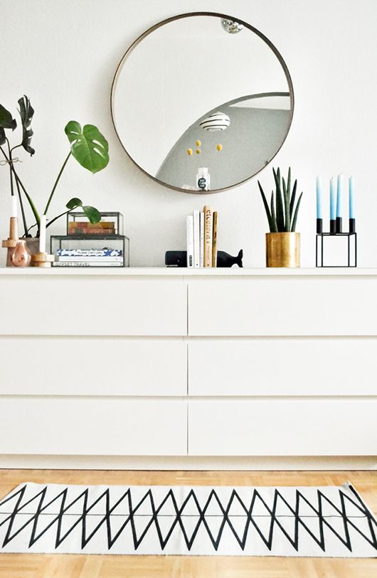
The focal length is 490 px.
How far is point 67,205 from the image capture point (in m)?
2.20

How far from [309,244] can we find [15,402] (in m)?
1.52

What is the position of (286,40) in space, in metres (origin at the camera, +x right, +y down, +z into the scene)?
(0.47, -1.21, 2.35)

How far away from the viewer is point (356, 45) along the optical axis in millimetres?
2355

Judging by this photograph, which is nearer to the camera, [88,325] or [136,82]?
[88,325]

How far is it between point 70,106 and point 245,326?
54.7 inches

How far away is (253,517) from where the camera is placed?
1.58 metres

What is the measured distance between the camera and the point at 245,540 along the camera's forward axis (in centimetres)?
146

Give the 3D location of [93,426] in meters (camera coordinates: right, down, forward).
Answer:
(-0.38, 0.54, 1.92)

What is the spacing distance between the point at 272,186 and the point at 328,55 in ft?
2.26

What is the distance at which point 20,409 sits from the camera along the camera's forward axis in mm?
1925

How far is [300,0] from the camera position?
2354 millimetres

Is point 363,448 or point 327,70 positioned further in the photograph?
point 327,70

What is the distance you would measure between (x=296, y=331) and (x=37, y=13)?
76.9 inches

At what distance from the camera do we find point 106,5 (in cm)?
235

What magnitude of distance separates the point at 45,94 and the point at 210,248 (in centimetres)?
113

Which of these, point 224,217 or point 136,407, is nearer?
point 136,407

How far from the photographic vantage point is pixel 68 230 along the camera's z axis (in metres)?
2.17

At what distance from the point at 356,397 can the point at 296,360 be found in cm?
28

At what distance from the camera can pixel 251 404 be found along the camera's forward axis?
1.92 meters

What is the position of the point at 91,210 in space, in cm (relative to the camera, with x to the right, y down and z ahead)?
(-42, -34, 210)
